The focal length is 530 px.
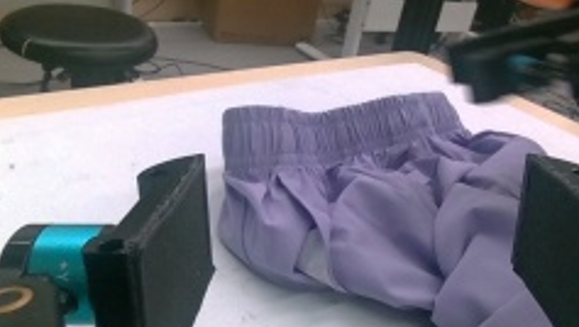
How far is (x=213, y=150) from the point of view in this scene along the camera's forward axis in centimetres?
39.0

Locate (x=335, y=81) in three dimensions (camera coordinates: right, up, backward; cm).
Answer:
(5.0, 8.6, -56.1)

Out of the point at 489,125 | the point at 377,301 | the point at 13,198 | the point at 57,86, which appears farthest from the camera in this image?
the point at 57,86

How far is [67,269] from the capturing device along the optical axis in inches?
3.09

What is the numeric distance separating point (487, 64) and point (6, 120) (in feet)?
1.04

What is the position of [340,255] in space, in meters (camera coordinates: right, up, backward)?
(0.025, -0.045, -0.258)

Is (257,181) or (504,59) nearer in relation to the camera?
(504,59)

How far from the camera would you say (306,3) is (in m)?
2.68

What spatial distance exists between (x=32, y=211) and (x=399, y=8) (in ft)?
7.43

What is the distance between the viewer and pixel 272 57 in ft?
8.45

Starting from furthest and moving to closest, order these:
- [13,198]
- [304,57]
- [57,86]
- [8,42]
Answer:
1. [304,57]
2. [57,86]
3. [8,42]
4. [13,198]

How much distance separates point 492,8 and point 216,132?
3549mm

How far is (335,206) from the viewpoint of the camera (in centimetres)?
28.6

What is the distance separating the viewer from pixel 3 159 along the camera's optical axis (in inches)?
13.18

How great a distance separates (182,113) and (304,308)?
0.22 metres

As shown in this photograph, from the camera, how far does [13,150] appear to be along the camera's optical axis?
0.35 meters

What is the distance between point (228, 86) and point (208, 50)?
2.08m

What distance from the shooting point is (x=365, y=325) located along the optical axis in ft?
0.85

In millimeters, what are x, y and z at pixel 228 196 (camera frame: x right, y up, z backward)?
(-32, -18, -286)

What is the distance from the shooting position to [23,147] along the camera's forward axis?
1.152 ft

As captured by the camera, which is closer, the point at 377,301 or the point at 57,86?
the point at 377,301

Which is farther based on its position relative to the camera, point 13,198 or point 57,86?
point 57,86

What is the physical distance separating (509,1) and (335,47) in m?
1.54
